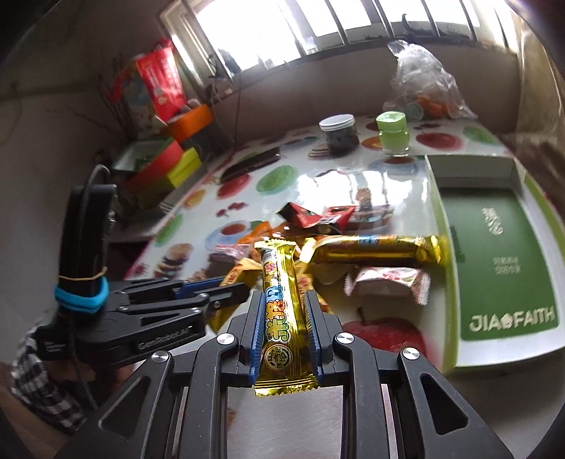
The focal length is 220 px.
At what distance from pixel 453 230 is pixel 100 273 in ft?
0.954

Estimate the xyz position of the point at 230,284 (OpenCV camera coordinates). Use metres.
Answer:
(-0.045, 0.039, 0.188)

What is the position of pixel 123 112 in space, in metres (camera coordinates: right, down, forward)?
(-0.644, -0.520, 0.589)

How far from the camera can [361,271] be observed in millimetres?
176

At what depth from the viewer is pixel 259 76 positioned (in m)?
0.566

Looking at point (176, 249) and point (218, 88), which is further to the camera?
point (218, 88)

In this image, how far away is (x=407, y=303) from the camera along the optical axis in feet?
0.499

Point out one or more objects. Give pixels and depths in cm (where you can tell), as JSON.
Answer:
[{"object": "green box", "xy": [500, 253]}, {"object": "long gold snack bar", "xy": [283, 300], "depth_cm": 12.0}]

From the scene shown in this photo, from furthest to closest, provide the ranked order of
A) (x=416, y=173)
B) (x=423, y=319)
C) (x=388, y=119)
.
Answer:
(x=388, y=119) → (x=416, y=173) → (x=423, y=319)

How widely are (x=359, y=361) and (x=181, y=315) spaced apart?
0.101 meters

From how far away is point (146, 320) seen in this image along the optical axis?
0.344 ft

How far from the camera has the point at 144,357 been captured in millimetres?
89

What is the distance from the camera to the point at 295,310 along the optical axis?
0.115 metres

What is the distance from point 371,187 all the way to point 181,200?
0.502 meters

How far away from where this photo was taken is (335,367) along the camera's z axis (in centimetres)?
6.7

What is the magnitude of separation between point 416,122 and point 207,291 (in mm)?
531

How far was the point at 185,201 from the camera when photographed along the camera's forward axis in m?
0.548

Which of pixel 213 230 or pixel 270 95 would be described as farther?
pixel 270 95
